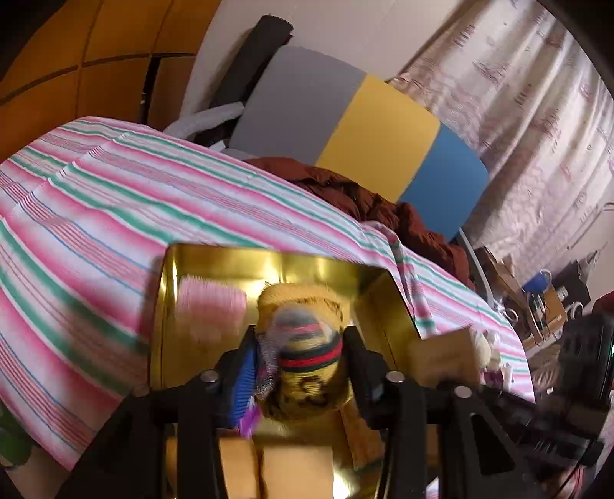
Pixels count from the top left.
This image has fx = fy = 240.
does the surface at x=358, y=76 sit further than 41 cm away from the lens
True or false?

True.

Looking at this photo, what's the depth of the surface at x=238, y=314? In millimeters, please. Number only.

202

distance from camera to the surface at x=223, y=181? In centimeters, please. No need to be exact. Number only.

37

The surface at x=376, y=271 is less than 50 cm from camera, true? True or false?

True.

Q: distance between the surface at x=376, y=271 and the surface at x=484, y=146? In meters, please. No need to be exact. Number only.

1.18

